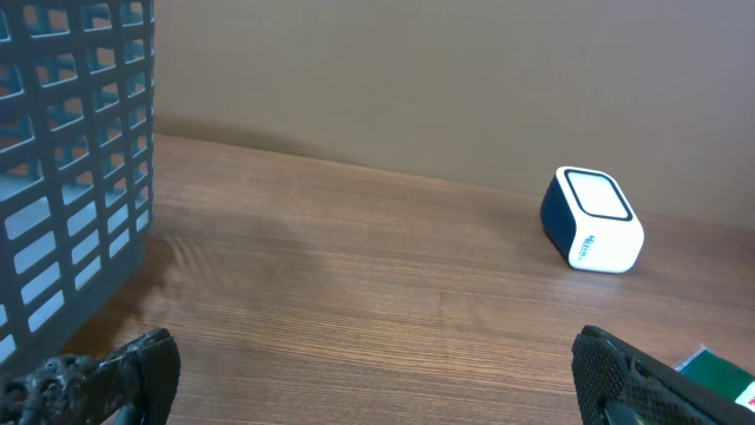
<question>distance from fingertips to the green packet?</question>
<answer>approx. 395 mm</answer>
